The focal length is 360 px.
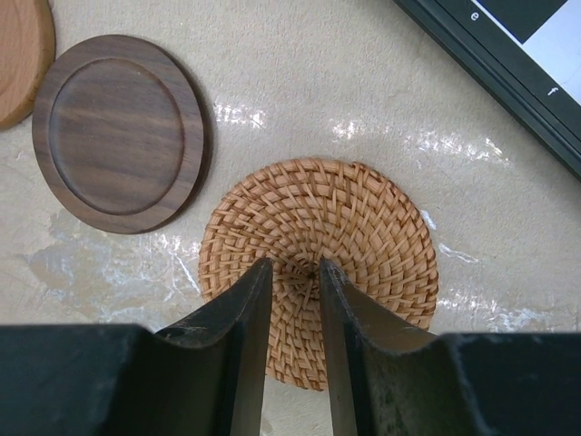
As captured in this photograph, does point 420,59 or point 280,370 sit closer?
point 420,59

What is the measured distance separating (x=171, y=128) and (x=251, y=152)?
0.037 meters

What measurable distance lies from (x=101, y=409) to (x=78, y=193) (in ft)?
0.557

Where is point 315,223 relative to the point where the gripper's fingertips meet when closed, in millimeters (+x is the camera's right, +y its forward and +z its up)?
(9, 2, 18)

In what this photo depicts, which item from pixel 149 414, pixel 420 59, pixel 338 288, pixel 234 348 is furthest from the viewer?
pixel 420 59

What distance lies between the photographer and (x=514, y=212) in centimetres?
14.3

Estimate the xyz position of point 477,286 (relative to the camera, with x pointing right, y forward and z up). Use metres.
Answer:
(0.076, 0.150, -0.027)

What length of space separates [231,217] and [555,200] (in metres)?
0.132

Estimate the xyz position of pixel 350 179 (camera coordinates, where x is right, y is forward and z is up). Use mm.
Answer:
(22, 146, 18)

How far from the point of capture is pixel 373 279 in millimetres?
149

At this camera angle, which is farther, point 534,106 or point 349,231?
point 349,231

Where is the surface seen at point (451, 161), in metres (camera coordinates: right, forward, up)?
(0.062, 0.144, 0.025)

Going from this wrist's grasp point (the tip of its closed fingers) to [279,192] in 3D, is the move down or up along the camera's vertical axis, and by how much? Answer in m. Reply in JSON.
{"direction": "up", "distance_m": 0.031}

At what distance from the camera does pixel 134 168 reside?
0.536 feet

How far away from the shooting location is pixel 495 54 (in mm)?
117

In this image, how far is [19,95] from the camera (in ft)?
0.548

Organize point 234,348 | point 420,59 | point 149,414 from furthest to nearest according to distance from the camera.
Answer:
point 420,59
point 234,348
point 149,414

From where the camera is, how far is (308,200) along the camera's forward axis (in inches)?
5.90

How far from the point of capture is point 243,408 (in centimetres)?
7.7

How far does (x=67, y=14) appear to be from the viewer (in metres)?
0.163

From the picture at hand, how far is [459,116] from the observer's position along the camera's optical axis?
0.462 ft

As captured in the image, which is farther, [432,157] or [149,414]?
[432,157]

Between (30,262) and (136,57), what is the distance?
124 millimetres

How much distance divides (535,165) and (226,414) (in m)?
0.141

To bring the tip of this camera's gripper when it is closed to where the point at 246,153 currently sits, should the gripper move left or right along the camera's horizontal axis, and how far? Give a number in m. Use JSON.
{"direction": "left", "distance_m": 0.021}

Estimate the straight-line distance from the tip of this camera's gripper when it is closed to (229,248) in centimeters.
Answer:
3.2

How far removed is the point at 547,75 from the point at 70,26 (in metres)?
0.198
